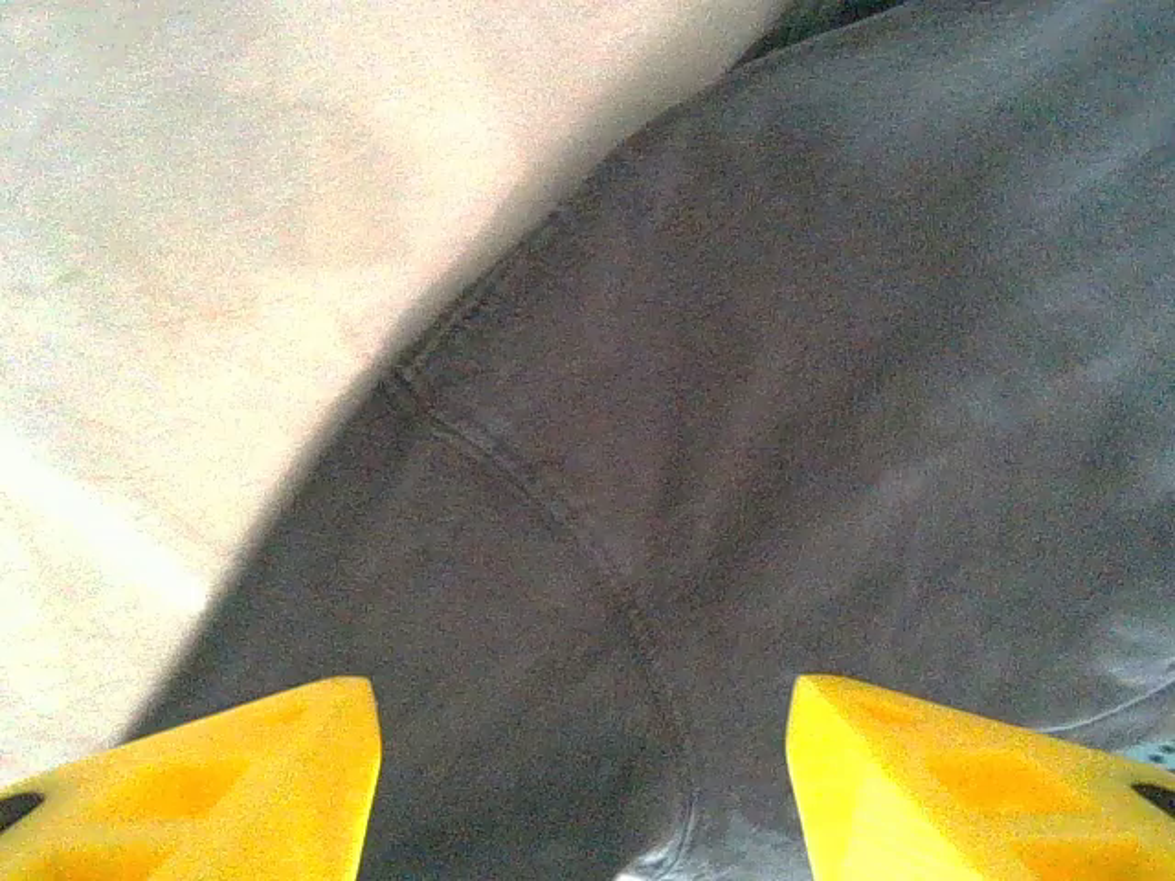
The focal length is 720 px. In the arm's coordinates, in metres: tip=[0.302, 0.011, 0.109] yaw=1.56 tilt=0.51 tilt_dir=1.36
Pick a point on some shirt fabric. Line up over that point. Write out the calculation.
Shirt fabric: at (790, 423)
Going straight down, the gripper lands at: (385, 419)
Offset right in the image ≈ 0.114 m
Offset up in the image ≈ -0.029 m
Image right, in the arm's axes = (cos(yaw), sin(yaw)) = (cos(1.56), sin(1.56)) = (0.011, 1.000)
Image up, in the arm's axes = (-sin(yaw), cos(yaw)) = (-1.000, 0.011)
Move = offset right × image right + offset up × image up = 0.114 × (0.011, 1.000) + (-0.029) × (-1.000, 0.011) = (0.030, 0.114) m
Target = tip + move = (0.302, 0.011) + (0.030, 0.114) = (0.332, 0.125) m
Distance to move = √(0.030² + 0.114²) = 0.118 m
Lined up before the move (within 0.02 m)? 0.118 ≥ 0.02, so no
